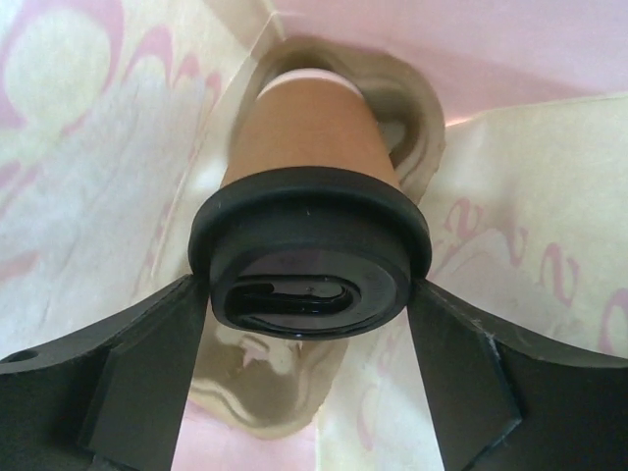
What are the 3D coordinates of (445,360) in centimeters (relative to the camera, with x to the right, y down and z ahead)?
(3.7, 3.5, 10.8)

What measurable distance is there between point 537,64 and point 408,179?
8.6cm

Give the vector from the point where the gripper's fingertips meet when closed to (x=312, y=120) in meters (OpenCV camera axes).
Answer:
(0.002, -0.065, 0.004)

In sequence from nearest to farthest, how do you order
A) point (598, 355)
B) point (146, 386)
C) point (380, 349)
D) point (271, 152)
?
point (598, 355) → point (146, 386) → point (271, 152) → point (380, 349)

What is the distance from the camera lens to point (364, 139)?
156 mm

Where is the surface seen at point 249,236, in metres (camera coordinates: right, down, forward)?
(-0.019, 0.000, 0.115)

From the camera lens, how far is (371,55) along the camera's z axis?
0.704ft

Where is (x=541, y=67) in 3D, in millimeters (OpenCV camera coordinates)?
(117, -88, 197)

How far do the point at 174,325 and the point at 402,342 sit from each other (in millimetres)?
170

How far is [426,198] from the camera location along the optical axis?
228 mm

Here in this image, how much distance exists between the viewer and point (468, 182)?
0.22 metres

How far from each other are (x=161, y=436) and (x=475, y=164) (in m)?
0.20

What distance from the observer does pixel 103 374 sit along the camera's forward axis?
0.07 meters

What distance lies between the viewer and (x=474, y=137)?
21.5 cm

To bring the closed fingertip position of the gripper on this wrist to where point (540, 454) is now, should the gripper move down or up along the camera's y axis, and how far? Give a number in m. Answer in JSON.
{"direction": "down", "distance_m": 0.021}

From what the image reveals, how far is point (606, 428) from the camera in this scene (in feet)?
0.18

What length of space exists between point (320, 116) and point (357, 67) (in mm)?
75

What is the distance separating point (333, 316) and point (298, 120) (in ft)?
0.26

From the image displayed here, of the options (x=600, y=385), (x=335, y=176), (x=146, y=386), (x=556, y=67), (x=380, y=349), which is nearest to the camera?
(x=600, y=385)

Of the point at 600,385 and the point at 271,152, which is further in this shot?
the point at 271,152

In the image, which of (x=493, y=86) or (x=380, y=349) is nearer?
(x=493, y=86)

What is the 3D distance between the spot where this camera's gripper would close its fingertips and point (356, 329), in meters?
0.03

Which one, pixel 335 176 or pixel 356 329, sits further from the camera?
pixel 356 329

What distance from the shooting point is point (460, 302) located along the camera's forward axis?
113 mm

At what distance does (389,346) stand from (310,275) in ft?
0.48

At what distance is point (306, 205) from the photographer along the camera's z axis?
11.5 centimetres

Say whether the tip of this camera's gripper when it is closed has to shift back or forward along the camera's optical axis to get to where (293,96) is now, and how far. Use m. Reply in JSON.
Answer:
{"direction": "forward", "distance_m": 0.023}
